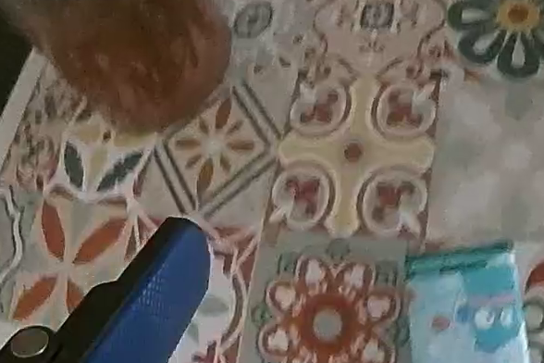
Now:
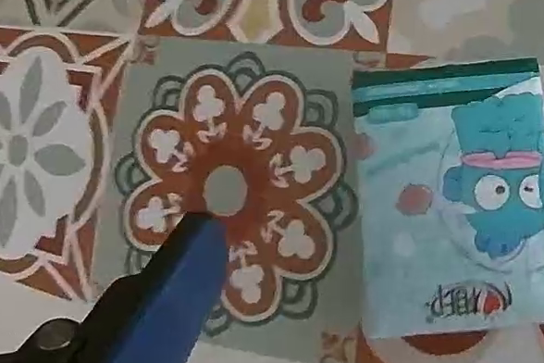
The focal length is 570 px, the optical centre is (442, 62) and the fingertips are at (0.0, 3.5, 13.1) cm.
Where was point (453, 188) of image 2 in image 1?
[462, 316]
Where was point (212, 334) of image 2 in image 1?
out of view
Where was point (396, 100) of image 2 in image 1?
[428, 269]
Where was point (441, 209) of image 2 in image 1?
[455, 328]
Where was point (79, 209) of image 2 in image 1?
[225, 336]
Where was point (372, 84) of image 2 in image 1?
[415, 261]
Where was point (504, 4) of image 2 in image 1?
[498, 206]
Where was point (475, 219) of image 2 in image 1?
[475, 333]
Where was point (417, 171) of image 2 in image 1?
[441, 308]
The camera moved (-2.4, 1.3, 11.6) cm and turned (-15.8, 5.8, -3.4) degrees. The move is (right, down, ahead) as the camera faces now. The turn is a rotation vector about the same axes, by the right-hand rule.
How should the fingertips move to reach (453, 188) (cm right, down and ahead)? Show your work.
In image 1: (462, 316)
Lens distortion: large, but it mostly cancels out here
Without the rotation = (462, 316) rotated by (15.8, -5.8, 3.4) degrees = (395, 144)
Parallax in x = 395 − 453 = -58 px
Pixels from centre = 395 − 442 = -47 px
Depth = (focal length × move right − pixels from centre × move ahead) / parallax = (570 × (-2.4) − (-47) × 11.6) / (-58) = (-1368 − (-545.2)) / (-58) = -822.8 / (-58) = 14.2 cm
Right of the camera = (x − centre x) × depth / focal length = (453 − 442) × 14.2 / 570 = 0.3 cm
Down from the camera = (y − centre y) × depth / focal length = (188 − 62) × 14.2 / 570 = 3.1 cm
Offset = (right, down, depth) − fingertips = (0.3, 3.1, 14.2) − (0.0, 3.5, 13.1) = (0.3, -0.4, 1.1) cm
Between the fingers? maybe
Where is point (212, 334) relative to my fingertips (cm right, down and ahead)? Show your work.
In image 1: out of view, so can't triangulate
Estimated depth ≈ 15.3 cm
Right of the camera ≈ -7.2 cm
Down from the camera ≈ 8.5 cm
Offset = (right, down, depth) − fingertips = (-7.2, 8.5, 15.3) − (0.0, 3.5, 13.1) = (-7.2, 5.0, 2.2) cm
Between the fingers? no
